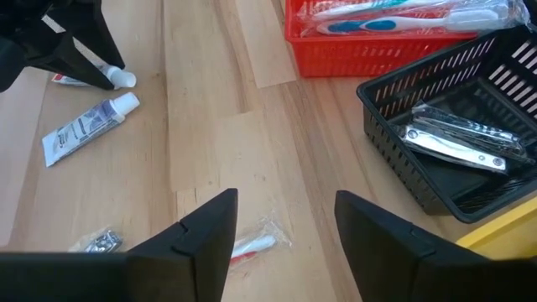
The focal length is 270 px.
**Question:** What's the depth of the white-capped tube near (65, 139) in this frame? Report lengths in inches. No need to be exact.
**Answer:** 10 inches

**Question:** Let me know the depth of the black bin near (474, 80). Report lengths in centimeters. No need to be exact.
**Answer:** 25 centimeters

